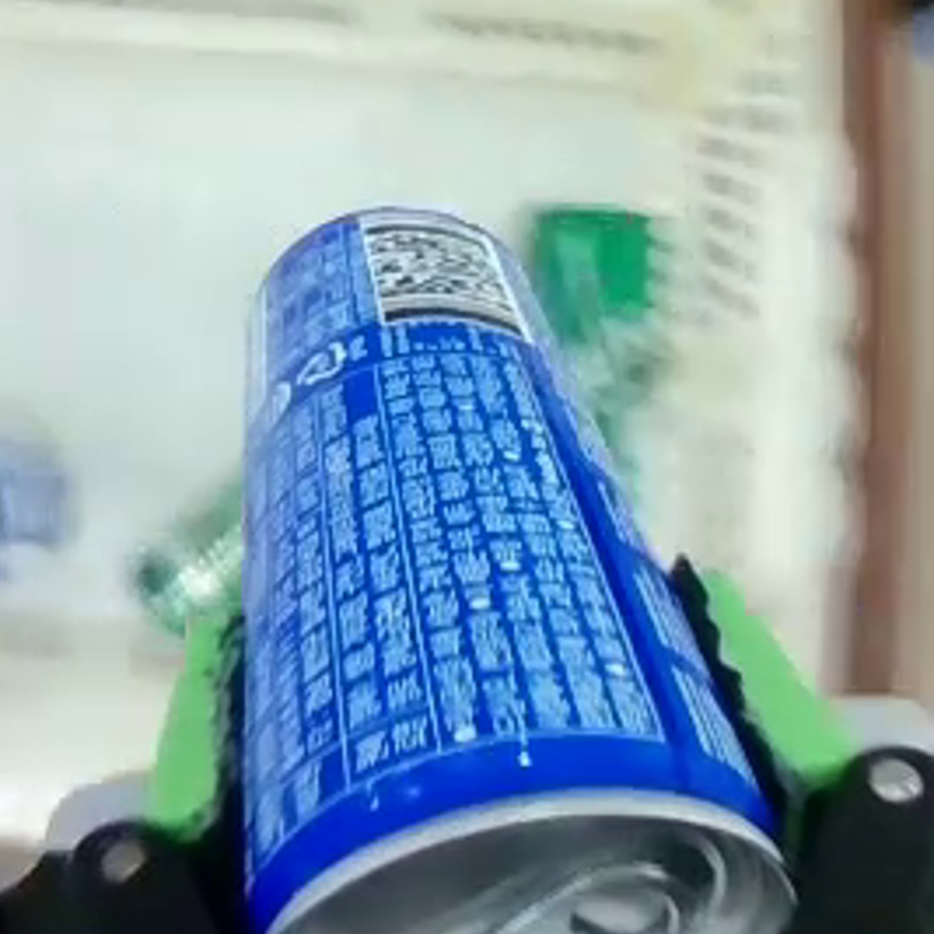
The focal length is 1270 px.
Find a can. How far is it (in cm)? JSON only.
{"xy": [515, 865], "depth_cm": 10.2}
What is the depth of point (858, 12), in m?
0.294
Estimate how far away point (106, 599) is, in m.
0.452
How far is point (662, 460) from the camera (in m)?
0.431
